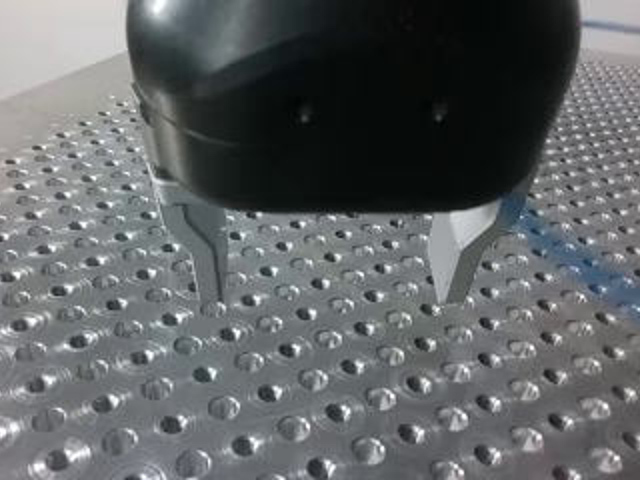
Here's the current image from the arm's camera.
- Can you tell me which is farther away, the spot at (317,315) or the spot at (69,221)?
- The spot at (69,221).
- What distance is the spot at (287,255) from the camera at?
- Roughly 23.7 centimetres.
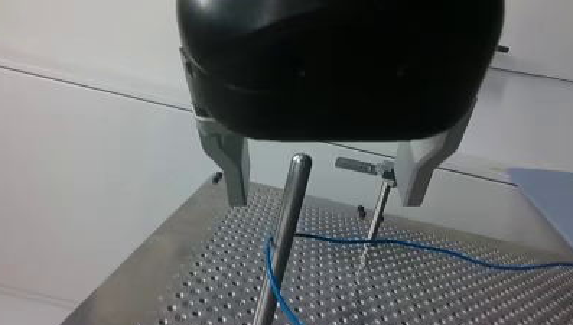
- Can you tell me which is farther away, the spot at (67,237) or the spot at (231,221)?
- The spot at (67,237).
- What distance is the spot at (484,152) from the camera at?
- Roughly 137.2 centimetres.
